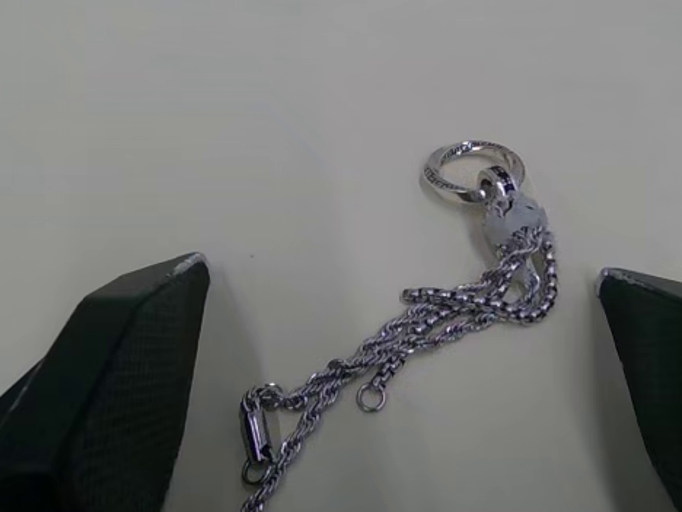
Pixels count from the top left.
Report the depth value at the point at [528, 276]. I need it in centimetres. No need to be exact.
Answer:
10
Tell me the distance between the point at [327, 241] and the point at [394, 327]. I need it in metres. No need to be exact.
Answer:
0.02
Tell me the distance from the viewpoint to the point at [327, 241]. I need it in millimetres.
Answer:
110
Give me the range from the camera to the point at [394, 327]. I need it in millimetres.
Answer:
100
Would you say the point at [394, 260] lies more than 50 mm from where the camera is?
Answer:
Yes.
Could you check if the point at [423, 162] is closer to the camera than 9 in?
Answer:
Yes.
